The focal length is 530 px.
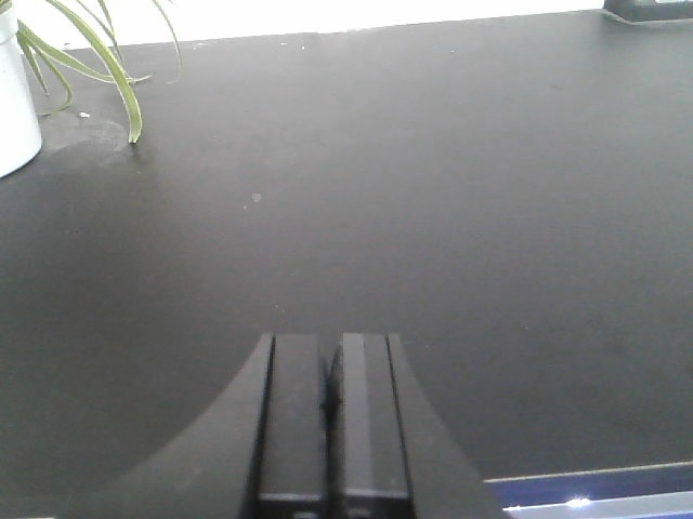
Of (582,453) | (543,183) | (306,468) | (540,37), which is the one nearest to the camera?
(306,468)

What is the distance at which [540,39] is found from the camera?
2.414 feet

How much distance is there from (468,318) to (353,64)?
48.2 cm

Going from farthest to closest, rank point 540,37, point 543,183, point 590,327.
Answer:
1. point 540,37
2. point 543,183
3. point 590,327

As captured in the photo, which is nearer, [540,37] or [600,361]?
[600,361]

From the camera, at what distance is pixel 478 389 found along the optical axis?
0.890ft

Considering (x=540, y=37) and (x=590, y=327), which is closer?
(x=590, y=327)

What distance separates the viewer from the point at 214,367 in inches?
11.57

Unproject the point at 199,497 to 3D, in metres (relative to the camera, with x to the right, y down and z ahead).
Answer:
(-0.017, 0.033, 0.068)

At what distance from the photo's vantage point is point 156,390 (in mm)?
282

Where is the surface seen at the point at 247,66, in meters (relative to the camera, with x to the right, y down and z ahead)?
(-0.117, -0.228, 0.723)

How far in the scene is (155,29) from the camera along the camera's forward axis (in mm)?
824

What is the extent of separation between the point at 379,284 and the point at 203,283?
117 mm

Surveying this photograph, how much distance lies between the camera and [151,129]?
570 millimetres

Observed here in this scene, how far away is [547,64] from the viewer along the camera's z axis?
655 millimetres

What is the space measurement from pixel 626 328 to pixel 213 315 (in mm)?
238

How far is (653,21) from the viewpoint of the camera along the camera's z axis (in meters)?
0.75

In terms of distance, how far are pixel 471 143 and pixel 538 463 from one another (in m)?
0.32

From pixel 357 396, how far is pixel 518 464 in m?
0.18

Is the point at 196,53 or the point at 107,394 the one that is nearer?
the point at 107,394

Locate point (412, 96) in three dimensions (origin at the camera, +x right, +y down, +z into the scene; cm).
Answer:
(8.7, -15.6, 60.0)

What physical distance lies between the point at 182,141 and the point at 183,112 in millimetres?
76

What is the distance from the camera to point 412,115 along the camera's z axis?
556 mm
